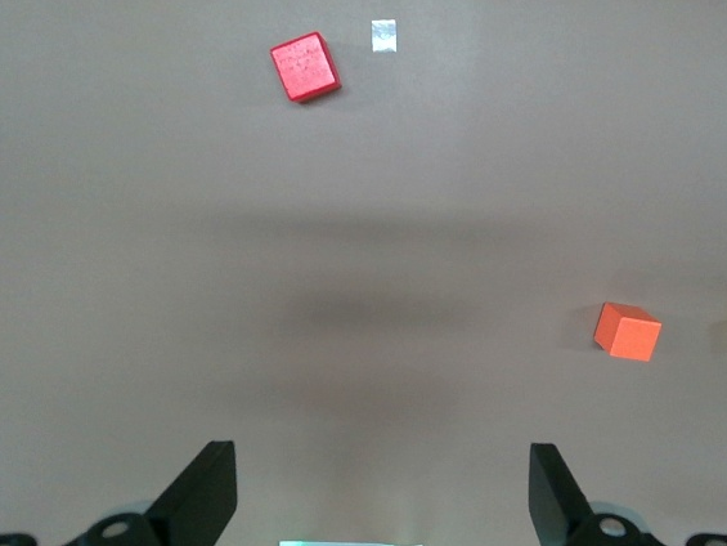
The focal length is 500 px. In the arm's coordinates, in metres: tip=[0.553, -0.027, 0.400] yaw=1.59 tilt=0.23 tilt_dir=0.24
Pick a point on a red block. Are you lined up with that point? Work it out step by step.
Red block: at (305, 67)
Where the gripper would land: (386, 209)
Offset right in the image ≈ -0.069 m
Offset up in the image ≈ 0.146 m
Image right, in the arm's axes = (cos(yaw), sin(yaw)) = (cos(1.59), sin(1.59)) = (-0.019, 1.000)
Image up, in the arm's axes = (-sin(yaw), cos(yaw)) = (-1.000, -0.019)
Move = offset right · image right + offset up · image up = -0.069 · (-0.019, 1.000) + 0.146 · (-1.000, -0.019) = (-0.145, -0.072) m
Goal = tip + move = (0.553, -0.027) + (-0.145, -0.072) = (0.408, -0.099) m
Distance to move = √((-0.145)² + (-0.072)²) = 0.162 m
Lined up (within 0.02 m)? 0.162 ≥ 0.02, so no
